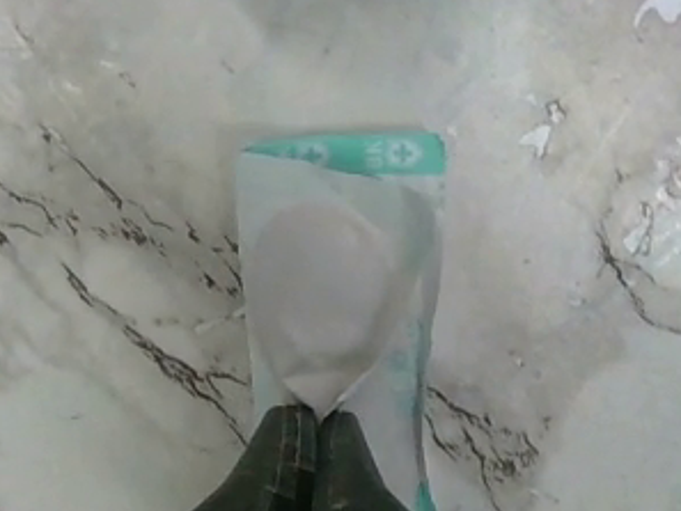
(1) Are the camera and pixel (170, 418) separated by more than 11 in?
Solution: No
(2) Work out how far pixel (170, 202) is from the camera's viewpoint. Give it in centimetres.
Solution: Roughly 14.4 cm
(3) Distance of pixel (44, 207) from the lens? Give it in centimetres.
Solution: Roughly 14.5 cm
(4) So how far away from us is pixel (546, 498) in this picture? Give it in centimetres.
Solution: Roughly 15.9 cm
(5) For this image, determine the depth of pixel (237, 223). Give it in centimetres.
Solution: Roughly 14.5 cm
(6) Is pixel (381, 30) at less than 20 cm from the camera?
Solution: Yes
